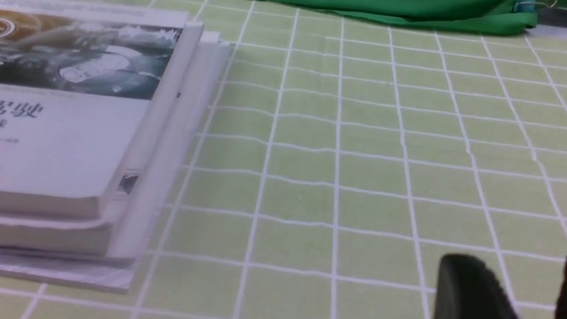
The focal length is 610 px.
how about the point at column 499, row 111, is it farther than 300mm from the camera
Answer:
yes
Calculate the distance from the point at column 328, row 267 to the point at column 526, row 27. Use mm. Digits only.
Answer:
388
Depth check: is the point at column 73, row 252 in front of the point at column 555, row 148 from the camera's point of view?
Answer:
yes
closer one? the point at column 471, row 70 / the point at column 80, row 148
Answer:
point at column 80, row 148
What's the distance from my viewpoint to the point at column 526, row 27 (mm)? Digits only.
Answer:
591
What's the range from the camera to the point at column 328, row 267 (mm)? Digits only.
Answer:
328
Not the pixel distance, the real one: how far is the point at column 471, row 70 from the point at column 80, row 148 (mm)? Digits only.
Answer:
347
